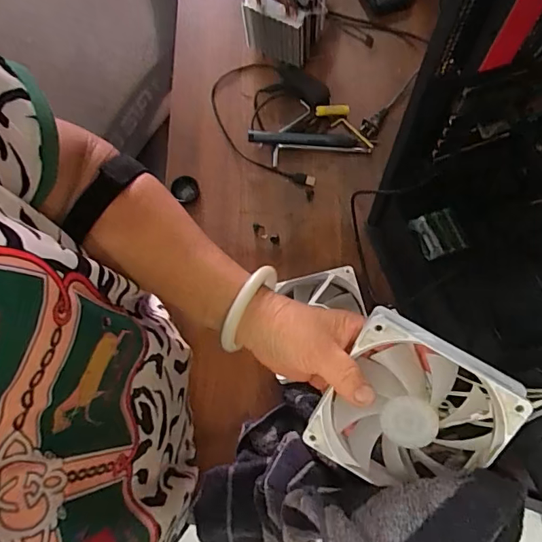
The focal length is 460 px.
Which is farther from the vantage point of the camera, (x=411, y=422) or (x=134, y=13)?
(x=134, y=13)

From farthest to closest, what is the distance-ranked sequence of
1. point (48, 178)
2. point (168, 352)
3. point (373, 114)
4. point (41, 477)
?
point (373, 114), point (168, 352), point (48, 178), point (41, 477)

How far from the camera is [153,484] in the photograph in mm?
384

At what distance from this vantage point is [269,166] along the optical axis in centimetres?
66.9

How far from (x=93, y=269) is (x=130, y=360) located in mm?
75

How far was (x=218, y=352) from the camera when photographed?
58.8 cm

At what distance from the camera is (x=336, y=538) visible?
0.327 m

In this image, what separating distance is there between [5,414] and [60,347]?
1.51 inches

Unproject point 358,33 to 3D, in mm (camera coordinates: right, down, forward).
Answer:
(141, -383, 718)

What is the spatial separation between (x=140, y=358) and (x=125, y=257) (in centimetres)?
7.9

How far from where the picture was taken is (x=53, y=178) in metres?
0.317

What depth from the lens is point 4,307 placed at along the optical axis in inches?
8.71

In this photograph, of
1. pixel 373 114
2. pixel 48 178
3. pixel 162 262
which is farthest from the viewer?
pixel 373 114

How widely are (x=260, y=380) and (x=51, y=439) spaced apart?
0.339 meters

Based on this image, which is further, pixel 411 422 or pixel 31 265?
pixel 411 422

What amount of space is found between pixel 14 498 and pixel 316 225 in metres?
0.473

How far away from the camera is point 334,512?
34.4 cm

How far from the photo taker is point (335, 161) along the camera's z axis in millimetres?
663

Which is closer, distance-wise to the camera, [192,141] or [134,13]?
[192,141]

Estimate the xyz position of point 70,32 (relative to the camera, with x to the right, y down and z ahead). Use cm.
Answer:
(-33.1, -39.8, 76.6)

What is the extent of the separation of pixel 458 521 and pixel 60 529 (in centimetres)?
23.6

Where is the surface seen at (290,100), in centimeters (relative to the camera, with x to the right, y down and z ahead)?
(3.0, -25.7, 68.3)

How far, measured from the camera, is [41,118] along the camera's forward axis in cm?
30.1
